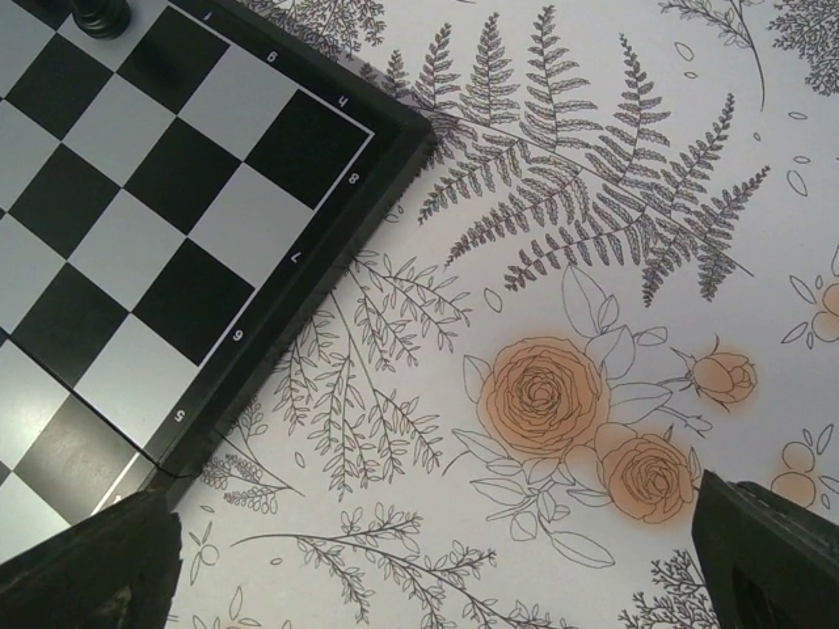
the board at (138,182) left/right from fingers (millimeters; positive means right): -109
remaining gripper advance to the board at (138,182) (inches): 4.8
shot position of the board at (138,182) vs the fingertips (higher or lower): higher
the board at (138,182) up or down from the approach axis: up
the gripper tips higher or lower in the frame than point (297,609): higher
